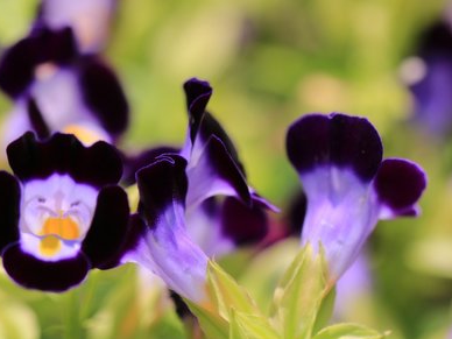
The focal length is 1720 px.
the dark purple petal near (64, 160) longest visible dimension - 1.9 cm
point-to-point distance the flower tube near (348, 184)–the green sepal near (303, 297) - 2.2 cm
the flower tube near (348, 184) depth value - 28.6 cm
the green sepal near (303, 297) range from camera - 27.7 cm
